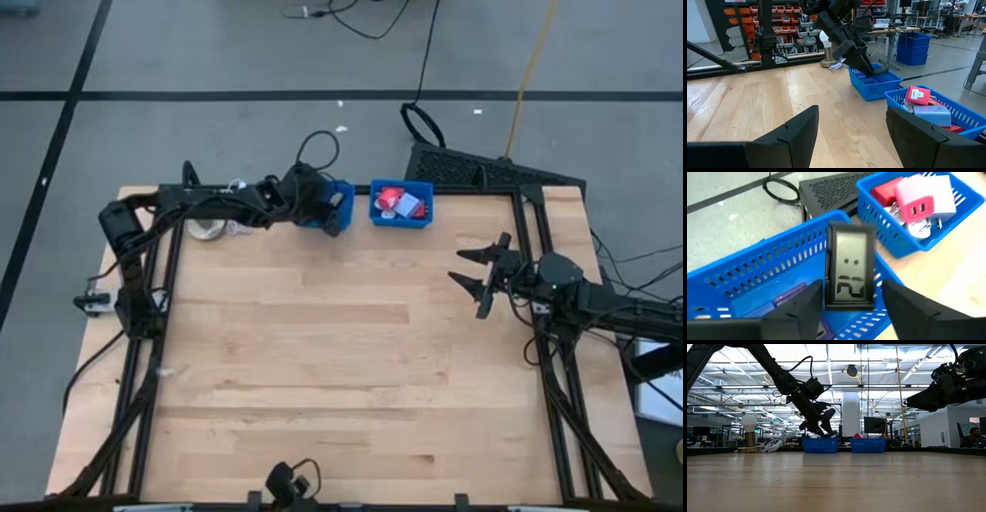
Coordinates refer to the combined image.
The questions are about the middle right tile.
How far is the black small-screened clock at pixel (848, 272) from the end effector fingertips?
17 millimetres
